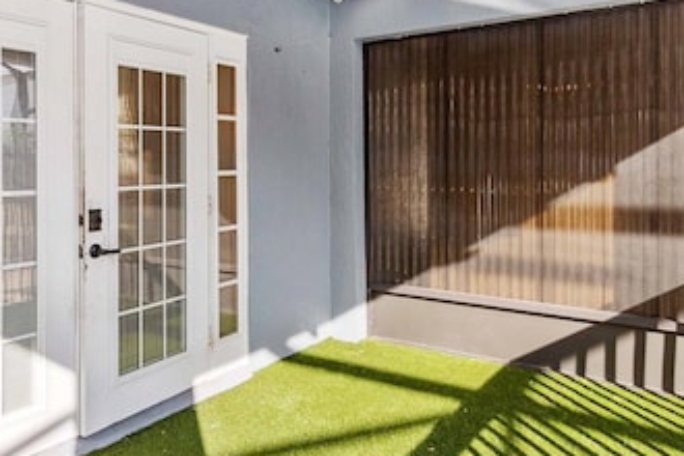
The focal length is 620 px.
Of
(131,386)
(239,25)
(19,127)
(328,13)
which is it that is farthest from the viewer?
(328,13)

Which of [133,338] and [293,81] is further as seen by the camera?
[293,81]

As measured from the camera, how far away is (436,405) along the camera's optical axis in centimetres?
374

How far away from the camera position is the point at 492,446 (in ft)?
10.6

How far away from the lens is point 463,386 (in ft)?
13.4

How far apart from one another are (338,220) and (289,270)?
26.6 inches

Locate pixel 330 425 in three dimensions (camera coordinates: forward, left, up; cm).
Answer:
(338, 8, -104)

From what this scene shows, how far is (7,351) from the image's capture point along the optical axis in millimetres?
2729

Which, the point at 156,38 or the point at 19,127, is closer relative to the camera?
the point at 19,127

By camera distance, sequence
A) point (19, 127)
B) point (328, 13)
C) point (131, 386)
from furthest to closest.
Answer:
point (328, 13), point (131, 386), point (19, 127)

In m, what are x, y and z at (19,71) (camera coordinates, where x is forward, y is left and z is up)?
(2.70, 1.50, 0.73)

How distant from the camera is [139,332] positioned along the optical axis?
3.42m

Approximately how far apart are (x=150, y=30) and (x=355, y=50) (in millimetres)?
2008

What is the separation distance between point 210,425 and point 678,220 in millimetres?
3038

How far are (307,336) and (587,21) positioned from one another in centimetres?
293

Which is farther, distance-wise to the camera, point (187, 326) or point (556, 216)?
point (556, 216)

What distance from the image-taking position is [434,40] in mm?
4738

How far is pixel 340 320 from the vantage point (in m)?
5.10

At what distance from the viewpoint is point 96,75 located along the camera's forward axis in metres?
3.01

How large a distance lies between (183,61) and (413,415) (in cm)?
242

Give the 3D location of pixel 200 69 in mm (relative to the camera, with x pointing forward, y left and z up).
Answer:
(3706, 883, 976)

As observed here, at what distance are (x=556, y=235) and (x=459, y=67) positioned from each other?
1.37 m

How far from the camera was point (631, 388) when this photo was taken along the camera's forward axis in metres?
4.22
